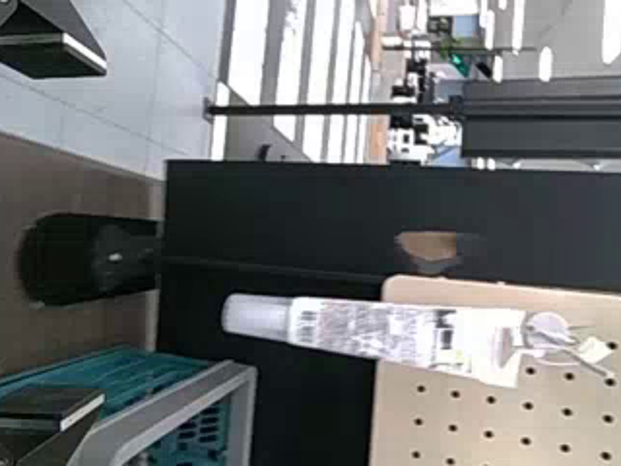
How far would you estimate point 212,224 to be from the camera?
0.470 meters

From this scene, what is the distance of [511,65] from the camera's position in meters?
4.555

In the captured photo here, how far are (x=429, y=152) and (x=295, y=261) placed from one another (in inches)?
183.25

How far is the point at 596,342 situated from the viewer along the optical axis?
0.882 ft

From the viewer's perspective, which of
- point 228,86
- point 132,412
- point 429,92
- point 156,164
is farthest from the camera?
point 429,92

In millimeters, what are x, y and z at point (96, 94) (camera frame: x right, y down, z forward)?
(-704, -456, 1365)

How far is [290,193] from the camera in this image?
1.465 ft

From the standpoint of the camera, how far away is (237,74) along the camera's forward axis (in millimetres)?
2289

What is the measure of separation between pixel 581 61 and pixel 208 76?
12.060 ft

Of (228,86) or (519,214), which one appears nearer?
(519,214)

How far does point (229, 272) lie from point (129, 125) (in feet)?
4.212

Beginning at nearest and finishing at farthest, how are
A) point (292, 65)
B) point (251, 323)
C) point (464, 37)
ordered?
point (251, 323), point (292, 65), point (464, 37)

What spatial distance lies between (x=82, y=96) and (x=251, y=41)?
1.358 m

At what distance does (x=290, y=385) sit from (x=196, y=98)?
1.789m

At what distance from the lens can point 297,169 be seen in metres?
0.446

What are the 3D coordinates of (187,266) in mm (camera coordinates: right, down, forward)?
(-141, 39, 480)

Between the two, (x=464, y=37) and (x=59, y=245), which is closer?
(x=59, y=245)

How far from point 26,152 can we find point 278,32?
2.780 m

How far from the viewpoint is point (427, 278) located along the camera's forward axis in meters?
0.397

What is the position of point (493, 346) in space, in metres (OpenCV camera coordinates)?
(0.125, 0.077, 0.285)

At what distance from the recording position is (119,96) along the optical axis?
147.1 centimetres

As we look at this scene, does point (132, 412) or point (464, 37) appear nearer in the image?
point (132, 412)

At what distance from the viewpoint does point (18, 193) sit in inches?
12.68
